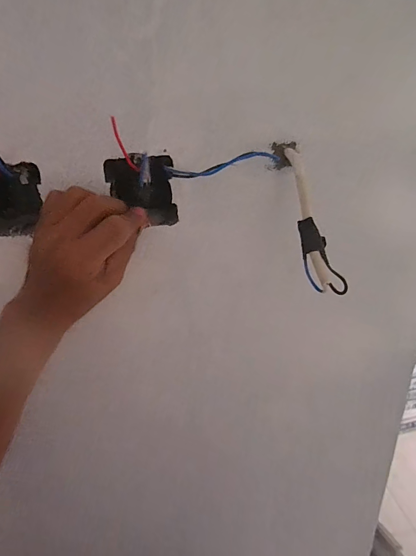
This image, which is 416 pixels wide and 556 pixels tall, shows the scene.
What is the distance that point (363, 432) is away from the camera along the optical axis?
1.551 ft

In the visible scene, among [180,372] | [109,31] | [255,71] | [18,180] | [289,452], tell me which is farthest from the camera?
[289,452]

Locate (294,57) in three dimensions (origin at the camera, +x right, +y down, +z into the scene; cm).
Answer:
(7.4, -19.1, 28.4)

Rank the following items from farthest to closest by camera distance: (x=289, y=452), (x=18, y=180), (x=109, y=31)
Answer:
(x=289, y=452) > (x=18, y=180) > (x=109, y=31)

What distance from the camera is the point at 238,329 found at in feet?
1.293

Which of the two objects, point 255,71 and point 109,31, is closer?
point 109,31

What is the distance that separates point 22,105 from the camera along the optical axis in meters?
0.267

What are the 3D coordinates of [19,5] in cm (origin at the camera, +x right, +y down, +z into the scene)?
(-14.8, -21.3, 24.3)

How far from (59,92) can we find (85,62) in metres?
0.033

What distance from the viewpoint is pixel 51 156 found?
287 millimetres

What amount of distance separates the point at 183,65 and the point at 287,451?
482mm

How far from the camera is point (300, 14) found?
10.67 inches

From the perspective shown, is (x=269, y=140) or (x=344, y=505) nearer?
(x=269, y=140)

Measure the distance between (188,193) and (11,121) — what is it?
16.4 centimetres

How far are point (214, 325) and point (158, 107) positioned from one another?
0.748 feet

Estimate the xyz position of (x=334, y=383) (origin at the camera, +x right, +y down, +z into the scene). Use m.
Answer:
(0.159, 0.131, 0.453)

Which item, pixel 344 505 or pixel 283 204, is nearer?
pixel 283 204

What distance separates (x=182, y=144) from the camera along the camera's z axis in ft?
0.979

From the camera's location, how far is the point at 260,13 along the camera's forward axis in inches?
10.46

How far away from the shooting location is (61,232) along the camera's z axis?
0.860ft

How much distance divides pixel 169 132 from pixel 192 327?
0.203 meters

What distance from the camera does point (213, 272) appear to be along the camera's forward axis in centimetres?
35.4

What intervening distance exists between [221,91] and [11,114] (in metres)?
0.180
